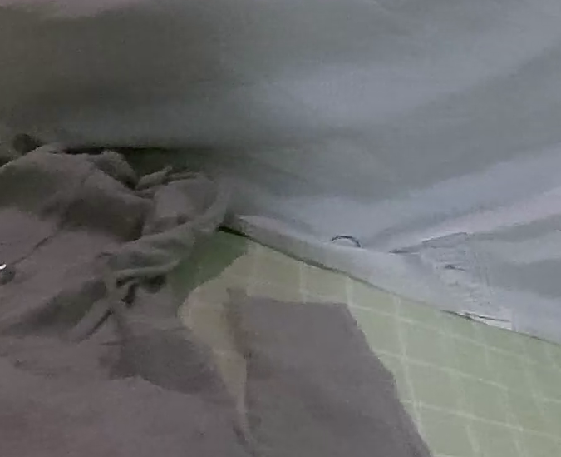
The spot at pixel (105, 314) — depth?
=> 32.3 cm
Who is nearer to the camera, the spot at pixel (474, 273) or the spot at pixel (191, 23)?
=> the spot at pixel (191, 23)
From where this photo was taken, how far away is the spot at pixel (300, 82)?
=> 44.5 cm
